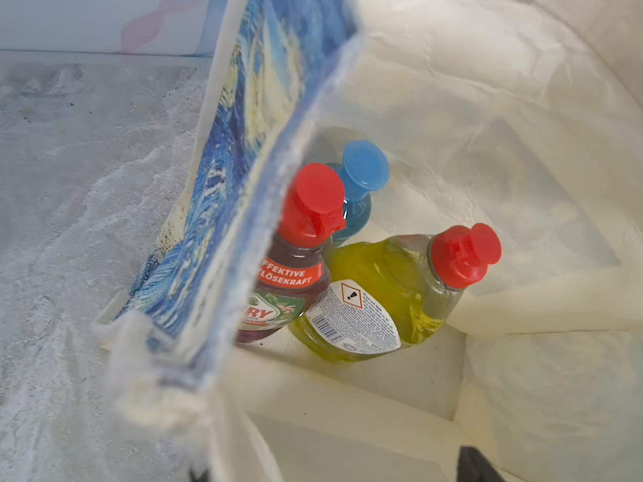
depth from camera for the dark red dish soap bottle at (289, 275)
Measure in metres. 0.167 m
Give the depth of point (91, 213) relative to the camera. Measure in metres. 0.303 m
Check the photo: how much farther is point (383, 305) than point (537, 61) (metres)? 0.049 m
